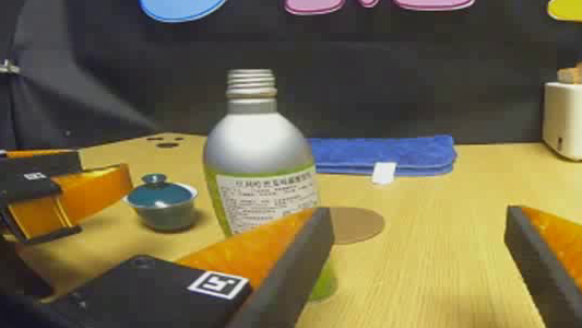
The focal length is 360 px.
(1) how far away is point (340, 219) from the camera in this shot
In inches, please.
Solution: 15.5
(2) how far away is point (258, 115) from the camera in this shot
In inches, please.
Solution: 6.8
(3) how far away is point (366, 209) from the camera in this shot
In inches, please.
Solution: 16.3
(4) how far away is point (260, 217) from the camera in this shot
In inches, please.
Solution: 7.1
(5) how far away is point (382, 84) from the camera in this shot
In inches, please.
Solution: 25.1
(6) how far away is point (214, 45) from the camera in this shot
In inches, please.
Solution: 28.7
